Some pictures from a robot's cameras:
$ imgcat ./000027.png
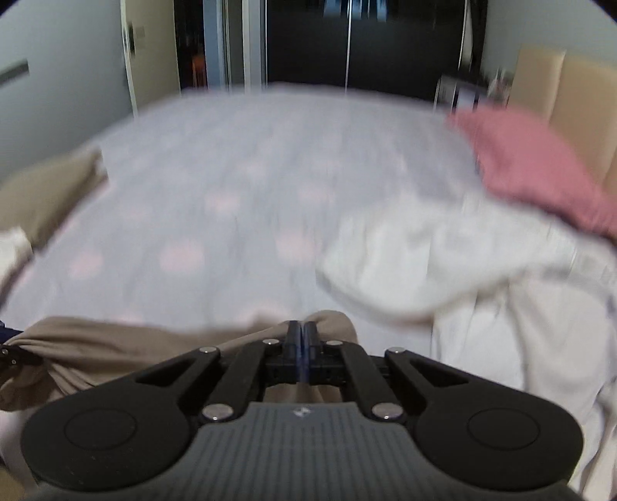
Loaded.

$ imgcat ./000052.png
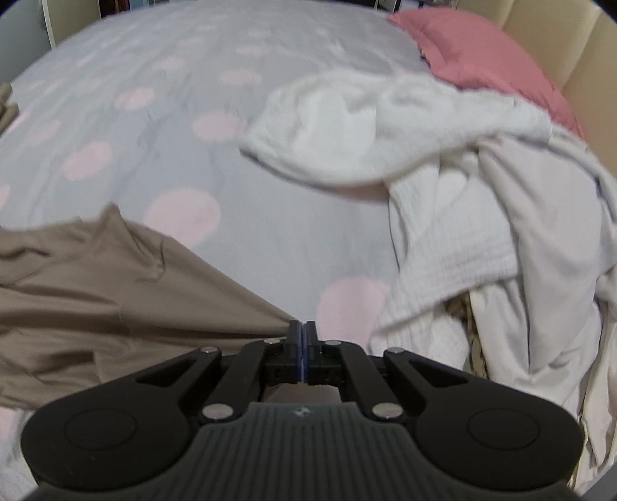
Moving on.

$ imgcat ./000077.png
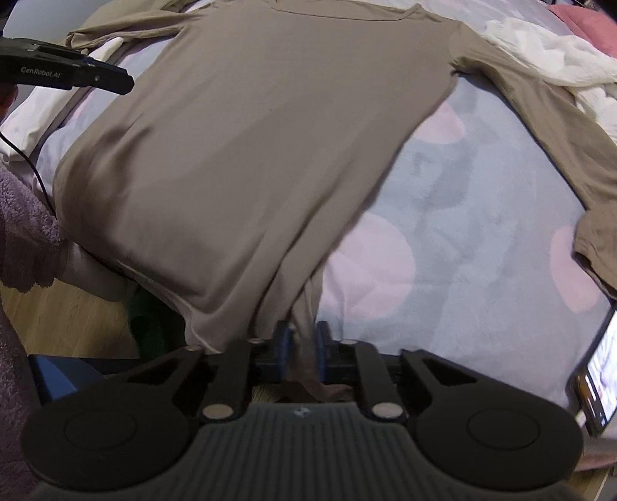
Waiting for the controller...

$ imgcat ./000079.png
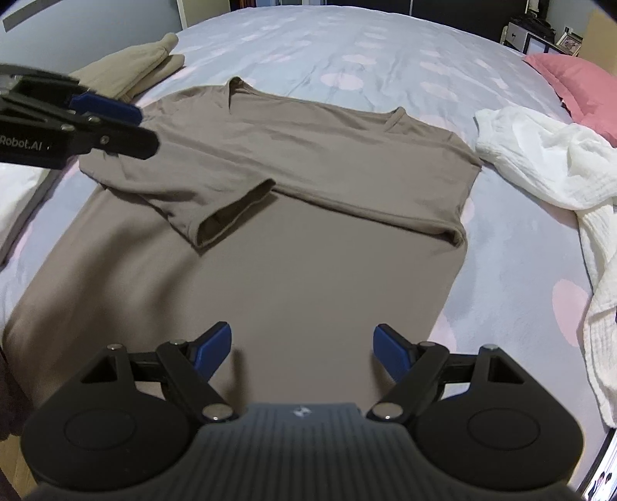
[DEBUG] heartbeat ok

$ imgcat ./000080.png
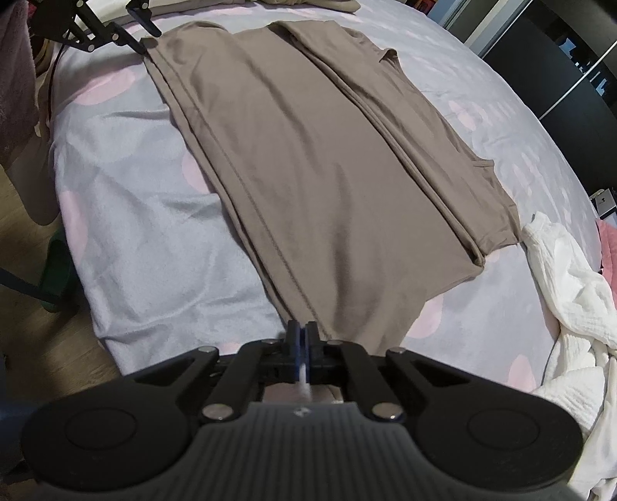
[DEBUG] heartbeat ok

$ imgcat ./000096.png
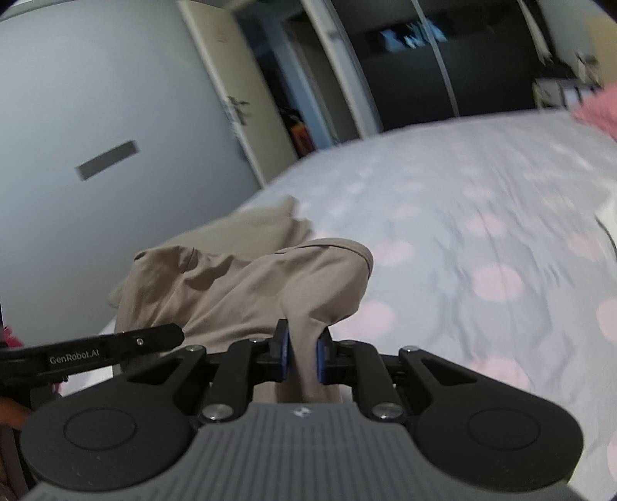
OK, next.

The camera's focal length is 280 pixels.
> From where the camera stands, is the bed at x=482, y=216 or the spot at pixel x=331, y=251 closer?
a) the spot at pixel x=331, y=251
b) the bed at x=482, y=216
a
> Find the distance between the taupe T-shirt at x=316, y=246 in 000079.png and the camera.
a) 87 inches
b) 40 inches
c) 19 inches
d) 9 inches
d
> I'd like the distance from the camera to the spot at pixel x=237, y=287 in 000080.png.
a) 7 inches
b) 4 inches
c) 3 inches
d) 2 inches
a
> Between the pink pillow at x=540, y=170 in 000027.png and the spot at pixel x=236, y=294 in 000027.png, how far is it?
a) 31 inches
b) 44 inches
a
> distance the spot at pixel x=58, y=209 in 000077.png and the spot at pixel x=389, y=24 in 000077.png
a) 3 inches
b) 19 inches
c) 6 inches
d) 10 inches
b
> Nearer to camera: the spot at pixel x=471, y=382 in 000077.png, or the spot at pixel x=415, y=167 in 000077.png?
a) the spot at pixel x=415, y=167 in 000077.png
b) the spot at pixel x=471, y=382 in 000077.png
b
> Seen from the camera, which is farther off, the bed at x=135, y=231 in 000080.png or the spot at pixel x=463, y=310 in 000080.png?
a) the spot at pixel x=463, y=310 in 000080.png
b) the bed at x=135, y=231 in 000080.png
a
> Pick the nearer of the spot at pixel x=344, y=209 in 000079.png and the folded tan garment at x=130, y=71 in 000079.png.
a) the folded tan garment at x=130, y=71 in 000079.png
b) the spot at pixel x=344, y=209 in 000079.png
b
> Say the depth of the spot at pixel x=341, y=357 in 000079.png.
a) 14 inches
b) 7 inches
b
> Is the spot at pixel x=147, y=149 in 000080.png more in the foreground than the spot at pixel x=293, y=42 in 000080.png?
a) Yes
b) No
a
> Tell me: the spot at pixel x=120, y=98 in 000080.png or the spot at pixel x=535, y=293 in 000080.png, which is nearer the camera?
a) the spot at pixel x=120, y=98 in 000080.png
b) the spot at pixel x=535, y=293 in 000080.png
a
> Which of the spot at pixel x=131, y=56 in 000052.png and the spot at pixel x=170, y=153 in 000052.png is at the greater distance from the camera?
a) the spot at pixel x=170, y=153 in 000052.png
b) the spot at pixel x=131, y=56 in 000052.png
b
